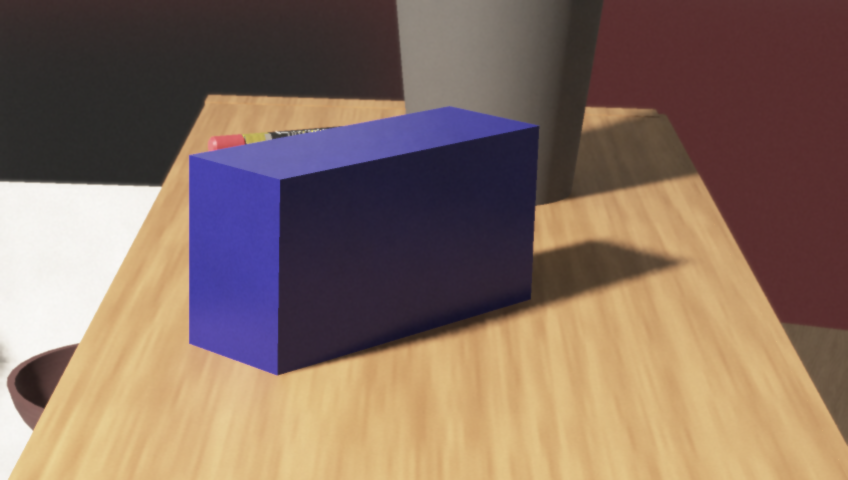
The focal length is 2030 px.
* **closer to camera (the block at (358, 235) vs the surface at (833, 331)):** the block at (358, 235)
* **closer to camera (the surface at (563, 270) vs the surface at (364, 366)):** the surface at (364, 366)
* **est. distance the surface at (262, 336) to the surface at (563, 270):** 133 mm
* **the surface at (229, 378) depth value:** 521 mm
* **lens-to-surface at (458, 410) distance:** 504 mm
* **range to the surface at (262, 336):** 526 mm
